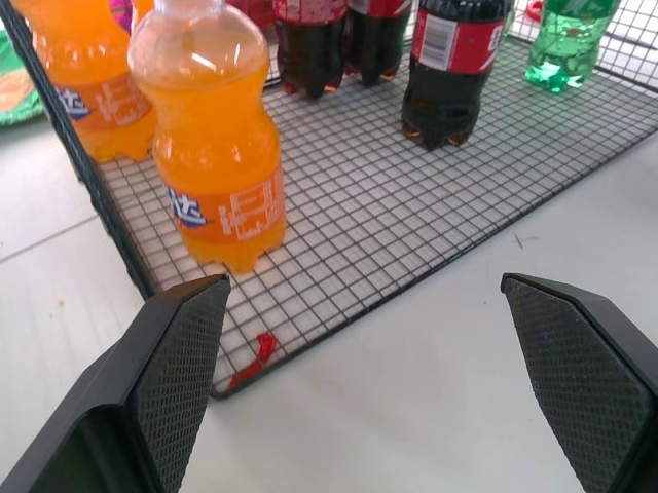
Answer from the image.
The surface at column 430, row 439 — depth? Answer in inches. 7.2 inches
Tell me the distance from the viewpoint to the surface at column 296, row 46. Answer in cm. 33.8 centimeters
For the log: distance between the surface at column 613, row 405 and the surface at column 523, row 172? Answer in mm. 291 millimeters
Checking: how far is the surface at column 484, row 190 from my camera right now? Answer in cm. 30.3 centimeters
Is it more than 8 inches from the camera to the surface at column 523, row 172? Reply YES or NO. YES
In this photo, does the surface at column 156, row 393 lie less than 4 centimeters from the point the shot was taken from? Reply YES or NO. NO
